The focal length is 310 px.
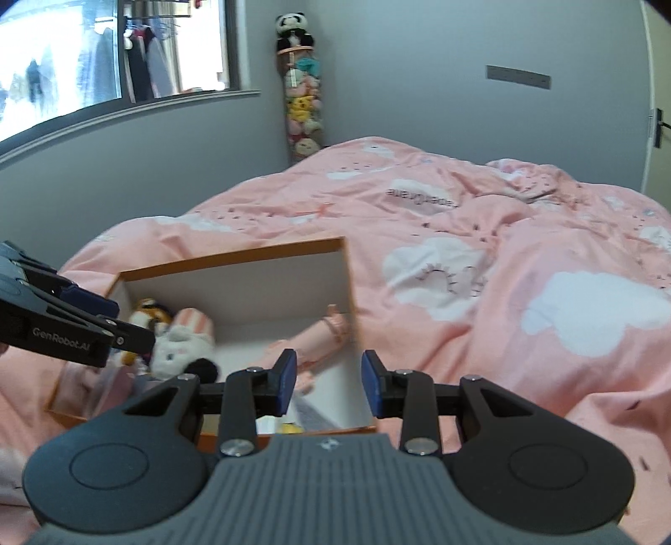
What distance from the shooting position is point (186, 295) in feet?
1.226

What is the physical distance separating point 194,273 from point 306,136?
2.109 metres

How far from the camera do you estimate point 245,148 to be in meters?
1.916

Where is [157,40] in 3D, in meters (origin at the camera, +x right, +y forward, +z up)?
(-1.324, 1.593, 1.856)

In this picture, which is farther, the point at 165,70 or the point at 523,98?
the point at 165,70

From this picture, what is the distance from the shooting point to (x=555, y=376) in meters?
0.186

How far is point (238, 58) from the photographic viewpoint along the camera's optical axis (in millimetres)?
1712

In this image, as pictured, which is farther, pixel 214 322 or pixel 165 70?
pixel 165 70

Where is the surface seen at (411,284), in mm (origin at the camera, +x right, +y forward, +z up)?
(114, 431, -3)

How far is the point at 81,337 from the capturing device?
12.2 centimetres

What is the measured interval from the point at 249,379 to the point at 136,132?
166.8cm

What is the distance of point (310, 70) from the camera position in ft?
6.239

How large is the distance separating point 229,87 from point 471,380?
2.318 meters

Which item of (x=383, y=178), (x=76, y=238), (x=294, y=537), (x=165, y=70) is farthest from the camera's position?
(x=165, y=70)

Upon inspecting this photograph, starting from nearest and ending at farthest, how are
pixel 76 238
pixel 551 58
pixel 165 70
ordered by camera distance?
pixel 76 238 < pixel 551 58 < pixel 165 70

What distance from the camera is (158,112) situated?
1290 mm

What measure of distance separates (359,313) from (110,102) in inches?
63.87

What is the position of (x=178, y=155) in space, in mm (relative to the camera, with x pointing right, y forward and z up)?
(-833, 1486, 698)

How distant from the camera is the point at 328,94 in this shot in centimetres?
206.1

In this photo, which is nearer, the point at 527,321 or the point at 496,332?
the point at 527,321

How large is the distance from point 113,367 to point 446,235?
18.91 inches

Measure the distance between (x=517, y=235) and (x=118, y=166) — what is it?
1.594 metres

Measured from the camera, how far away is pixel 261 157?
206.5 cm
